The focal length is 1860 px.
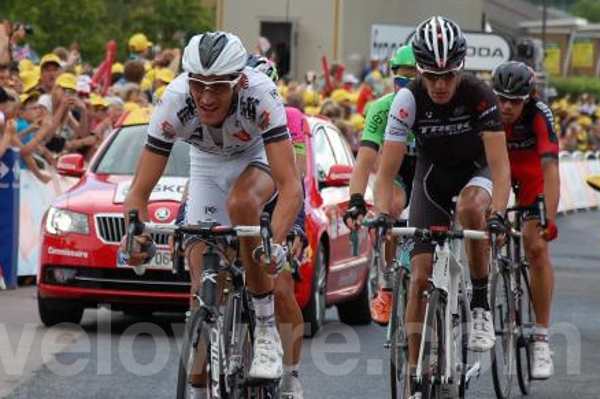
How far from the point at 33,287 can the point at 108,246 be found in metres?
4.52

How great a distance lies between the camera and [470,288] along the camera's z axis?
10.4 meters

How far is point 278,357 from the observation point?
8023mm

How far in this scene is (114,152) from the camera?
50.2 ft

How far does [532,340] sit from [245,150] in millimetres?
4048

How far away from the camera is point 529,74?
11436 mm

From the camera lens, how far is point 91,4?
2841 inches

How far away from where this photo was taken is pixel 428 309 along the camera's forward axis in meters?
8.87

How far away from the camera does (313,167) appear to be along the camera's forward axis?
14613mm

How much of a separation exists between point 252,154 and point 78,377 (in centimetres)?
371

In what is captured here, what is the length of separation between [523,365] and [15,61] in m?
14.4

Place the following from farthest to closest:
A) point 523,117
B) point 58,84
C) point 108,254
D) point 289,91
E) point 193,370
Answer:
point 289,91, point 58,84, point 108,254, point 523,117, point 193,370

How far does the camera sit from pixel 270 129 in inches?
315

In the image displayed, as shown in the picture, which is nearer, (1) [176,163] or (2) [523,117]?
(2) [523,117]

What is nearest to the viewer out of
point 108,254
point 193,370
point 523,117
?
point 193,370

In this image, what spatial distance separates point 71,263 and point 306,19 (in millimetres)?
38295

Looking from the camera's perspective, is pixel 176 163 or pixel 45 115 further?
pixel 45 115

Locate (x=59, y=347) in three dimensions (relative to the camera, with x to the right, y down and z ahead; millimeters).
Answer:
(-1706, 1051, 13192)

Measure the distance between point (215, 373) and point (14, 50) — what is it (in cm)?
1856

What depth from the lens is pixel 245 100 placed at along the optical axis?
792 cm

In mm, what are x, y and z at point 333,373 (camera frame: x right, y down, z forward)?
(221, 1149, 12324)

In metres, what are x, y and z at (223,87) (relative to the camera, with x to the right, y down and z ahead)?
(-0.32, -0.47, 7.73)

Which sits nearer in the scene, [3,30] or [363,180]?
[363,180]
